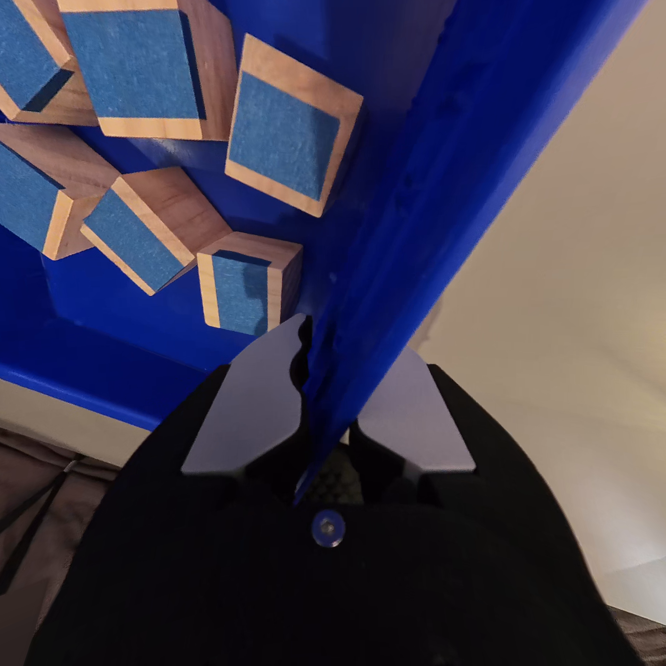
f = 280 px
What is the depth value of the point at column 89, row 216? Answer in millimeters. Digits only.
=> 118
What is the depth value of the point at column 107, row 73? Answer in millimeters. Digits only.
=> 90
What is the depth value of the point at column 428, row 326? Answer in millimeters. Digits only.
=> 169
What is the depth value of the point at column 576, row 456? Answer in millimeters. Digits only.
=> 213
